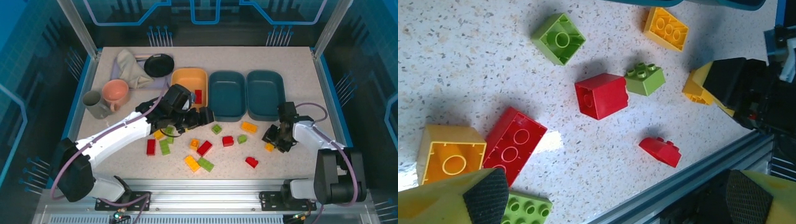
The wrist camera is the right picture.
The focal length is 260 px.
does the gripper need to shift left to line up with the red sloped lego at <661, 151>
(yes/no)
No.
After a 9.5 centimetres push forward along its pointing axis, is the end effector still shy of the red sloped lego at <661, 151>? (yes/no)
Yes.
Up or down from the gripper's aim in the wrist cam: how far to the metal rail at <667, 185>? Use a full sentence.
In the tool frame, the up-or-down offset from the tool line to the metal rail at <667, 185> is 23.2 centimetres down.
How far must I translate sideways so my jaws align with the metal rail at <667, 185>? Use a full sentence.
The side-to-side move that centers the gripper on the metal rail at <667, 185> is 7.5 centimetres right.
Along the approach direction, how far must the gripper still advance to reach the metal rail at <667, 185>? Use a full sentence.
Looking down the gripper's axis, the fingertips are behind the metal rail at <667, 185> by 21.2 centimetres.
